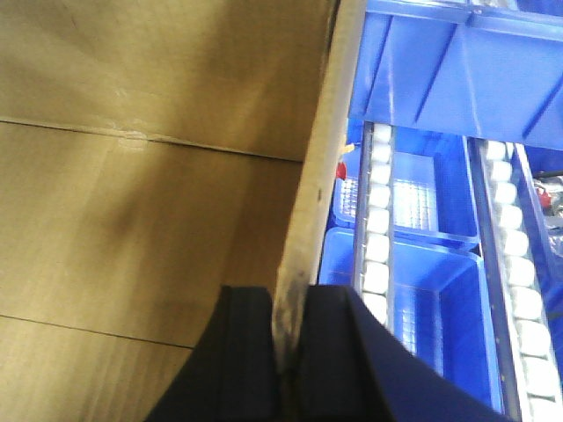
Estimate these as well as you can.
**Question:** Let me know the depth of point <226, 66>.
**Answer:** Its depth is about 25.6 centimetres.

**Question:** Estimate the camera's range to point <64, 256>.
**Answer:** Its depth is about 29.5 centimetres.

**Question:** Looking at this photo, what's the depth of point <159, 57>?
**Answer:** It's about 25.9 centimetres away.

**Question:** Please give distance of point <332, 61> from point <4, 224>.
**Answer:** 27.8 centimetres

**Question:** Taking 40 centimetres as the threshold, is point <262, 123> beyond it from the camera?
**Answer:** Nope

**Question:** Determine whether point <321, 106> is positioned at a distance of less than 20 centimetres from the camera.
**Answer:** Yep

